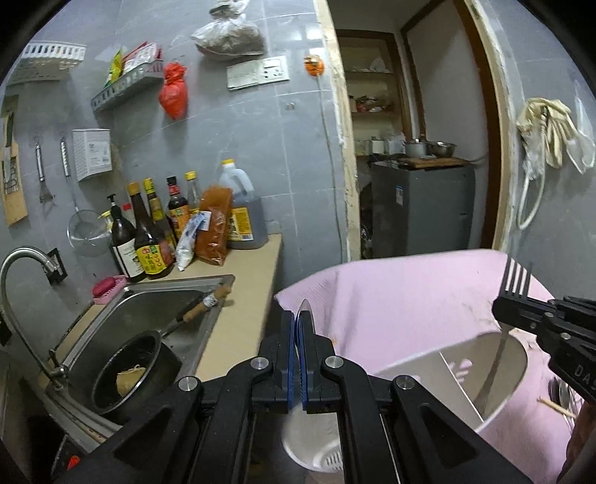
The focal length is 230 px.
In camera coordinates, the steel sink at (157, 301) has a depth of 49 centimetres.
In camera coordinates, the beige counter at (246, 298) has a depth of 43 centimetres.
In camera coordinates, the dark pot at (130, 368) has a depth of 37 centimetres.
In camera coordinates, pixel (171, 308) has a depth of 48 centimetres.
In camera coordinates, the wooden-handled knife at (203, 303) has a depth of 40 centimetres.
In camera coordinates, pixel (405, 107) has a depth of 142 centimetres.
